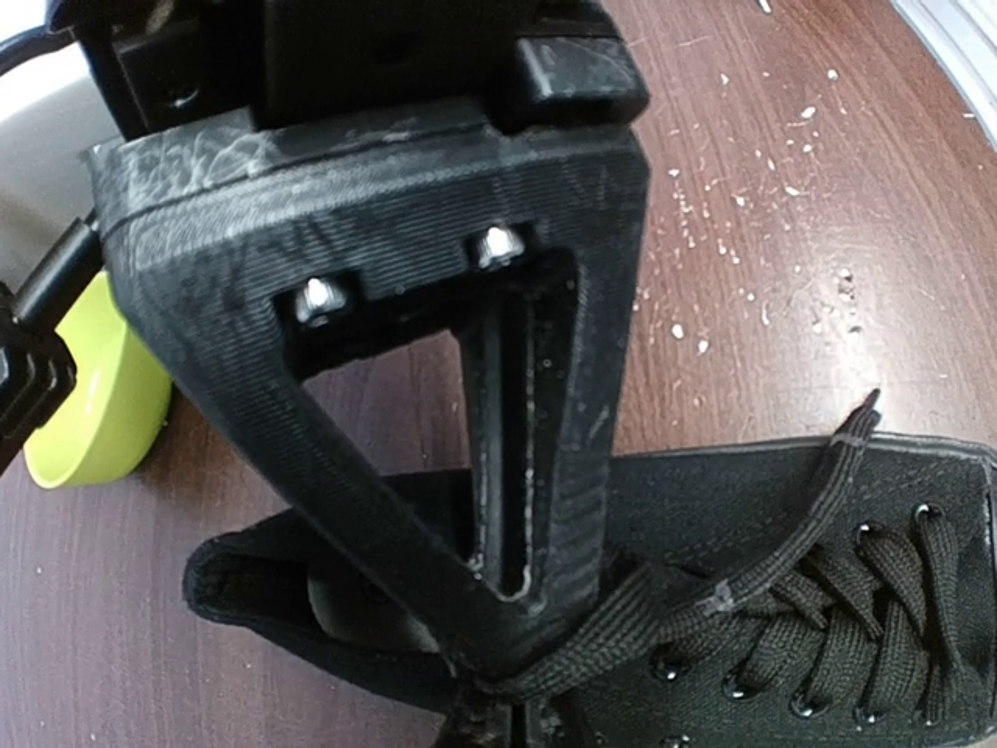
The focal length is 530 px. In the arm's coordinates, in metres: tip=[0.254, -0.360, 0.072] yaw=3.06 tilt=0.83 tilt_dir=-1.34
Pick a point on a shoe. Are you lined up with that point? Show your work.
Shoe: pixel (801, 592)
Going straight down, the gripper lands at: (580, 631)
Gap right in the picture ≈ 0.057 m
Gap up in the picture ≈ 0.010 m
Picture right, in the arm's axes = (cos(yaw), sin(yaw)) = (cos(3.06), sin(3.06)) = (-0.997, 0.082)
Picture up, in the arm's axes = (-sin(yaw), cos(yaw)) = (-0.082, -0.997)
Move = gap right × picture right + gap up × picture up = 0.057 × (-0.997, 0.082) + 0.010 × (-0.082, -0.997) = (-0.058, -0.005) m
Target = tip + move = (0.254, -0.360) + (-0.058, -0.005) = (0.196, -0.365) m
Length of the move = √((-0.058)² + (-0.005)²) = 0.058 m
Lined up (within 0.02 m)? 0.058 ≥ 0.02, so no
